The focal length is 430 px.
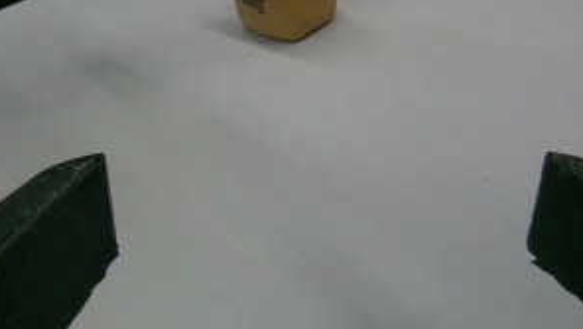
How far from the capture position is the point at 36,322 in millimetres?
65

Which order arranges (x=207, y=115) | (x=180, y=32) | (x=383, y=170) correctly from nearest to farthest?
(x=383, y=170) < (x=207, y=115) < (x=180, y=32)

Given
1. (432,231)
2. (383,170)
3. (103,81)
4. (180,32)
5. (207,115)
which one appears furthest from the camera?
(180,32)

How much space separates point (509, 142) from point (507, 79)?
0.187 ft

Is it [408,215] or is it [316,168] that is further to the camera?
[316,168]

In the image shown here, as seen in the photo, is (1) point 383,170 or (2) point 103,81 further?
(2) point 103,81

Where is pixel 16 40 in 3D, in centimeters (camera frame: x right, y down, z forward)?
(-29.3, -13.2, 44.0)

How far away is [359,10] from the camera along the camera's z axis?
13.75 inches

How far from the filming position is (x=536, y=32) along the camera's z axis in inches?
11.07

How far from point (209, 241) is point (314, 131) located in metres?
0.088

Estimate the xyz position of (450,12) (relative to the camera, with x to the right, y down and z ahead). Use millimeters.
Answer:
(120, -115, 321)

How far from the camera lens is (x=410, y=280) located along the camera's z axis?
171 mm

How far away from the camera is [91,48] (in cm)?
39.1

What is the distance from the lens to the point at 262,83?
0.294m

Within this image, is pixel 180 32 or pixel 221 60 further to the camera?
pixel 180 32

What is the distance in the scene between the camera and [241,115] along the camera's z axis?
272 mm

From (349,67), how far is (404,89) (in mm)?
45

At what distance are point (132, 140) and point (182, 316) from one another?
135 millimetres

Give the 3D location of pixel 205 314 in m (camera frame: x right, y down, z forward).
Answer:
(-0.035, 0.060, 0.176)

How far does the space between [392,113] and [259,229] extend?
0.105 meters

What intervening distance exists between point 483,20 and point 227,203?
0.228m

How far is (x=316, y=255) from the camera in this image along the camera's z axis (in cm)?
18.7

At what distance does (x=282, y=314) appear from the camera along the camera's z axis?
6.70 inches
